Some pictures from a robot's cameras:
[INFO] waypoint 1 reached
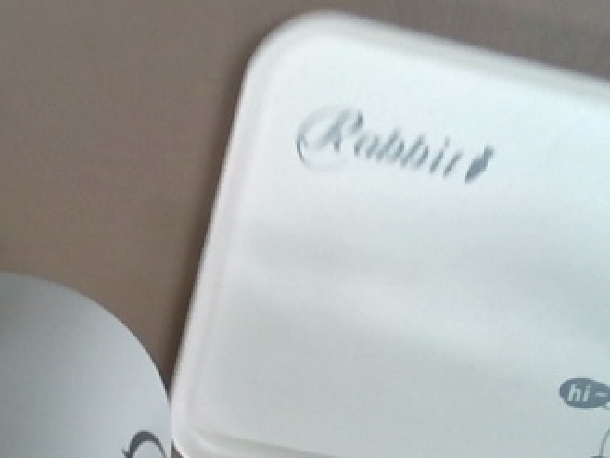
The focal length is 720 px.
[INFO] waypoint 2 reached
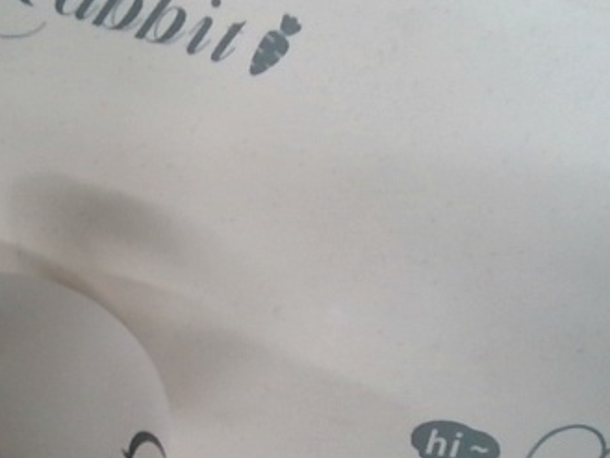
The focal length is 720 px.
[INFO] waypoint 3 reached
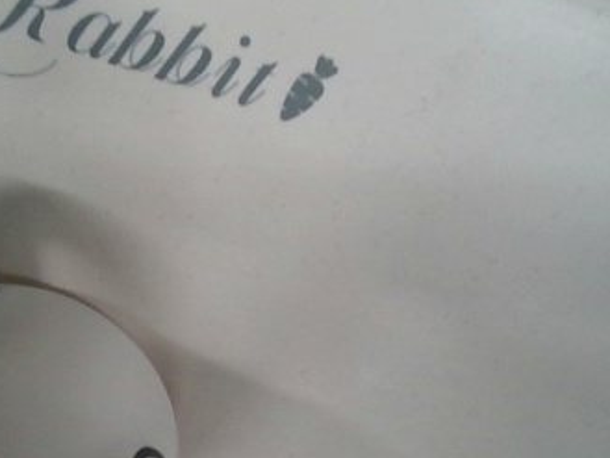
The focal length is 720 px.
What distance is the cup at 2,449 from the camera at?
approx. 10.7 cm
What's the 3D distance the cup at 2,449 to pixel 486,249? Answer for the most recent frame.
approx. 12.6 cm
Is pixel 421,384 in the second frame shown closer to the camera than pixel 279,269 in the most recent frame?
no
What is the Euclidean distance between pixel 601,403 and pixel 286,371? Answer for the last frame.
approx. 8.5 cm
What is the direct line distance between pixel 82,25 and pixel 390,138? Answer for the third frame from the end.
approx. 14.1 cm
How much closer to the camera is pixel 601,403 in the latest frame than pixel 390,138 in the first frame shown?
12.7 cm
